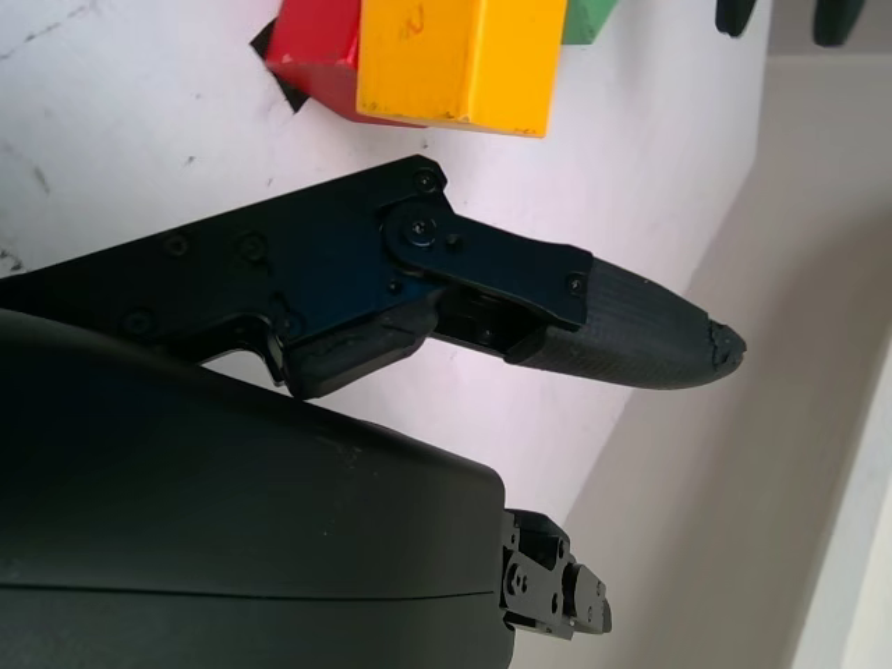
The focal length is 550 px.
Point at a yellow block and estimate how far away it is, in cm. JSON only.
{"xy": [460, 63], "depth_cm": 14.7}
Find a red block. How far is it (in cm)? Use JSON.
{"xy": [314, 63], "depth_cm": 17.6}
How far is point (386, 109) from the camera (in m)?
0.17
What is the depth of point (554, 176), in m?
0.39
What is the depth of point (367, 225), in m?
0.09
